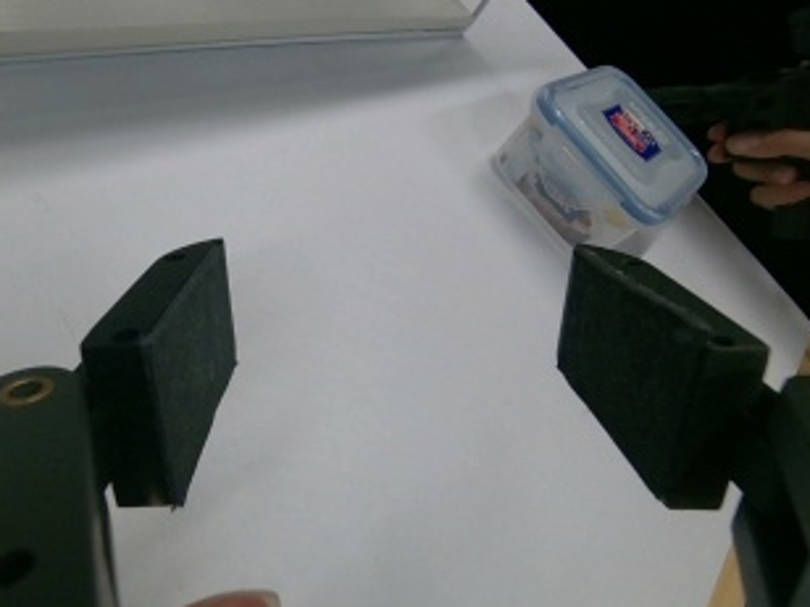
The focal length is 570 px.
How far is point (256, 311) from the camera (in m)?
0.201
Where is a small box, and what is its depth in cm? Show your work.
Position in the image: (598, 153)
Endpoints: (535, 100), (666, 222)
Size in the image = sqrt((666 - 535)^2 + (222 - 100)^2) = 179 px
Real size ≈ 8.8 cm
Depth = focal length * real size / size in the image = 570 * 8.8 / 179 = 28.0 cm
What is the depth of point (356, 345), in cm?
21.4
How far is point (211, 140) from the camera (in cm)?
23.3
